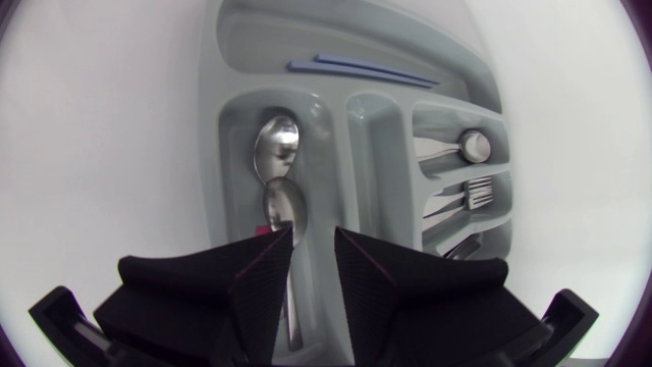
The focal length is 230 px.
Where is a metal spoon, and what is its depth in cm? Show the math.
Position in the image: (277, 142)
Edge pixels: (275, 176), (278, 115)
Span in pixels = √((278 − 275)² + (176 − 115)²) = 61 px
Real span ≈ 3.6 cm
Depth = focal length × real span ÷ span in pixels = 230 × 3.6 ÷ 61 = 13.6 cm
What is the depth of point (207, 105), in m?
0.095
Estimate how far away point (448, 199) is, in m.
0.221
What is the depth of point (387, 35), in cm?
18.2
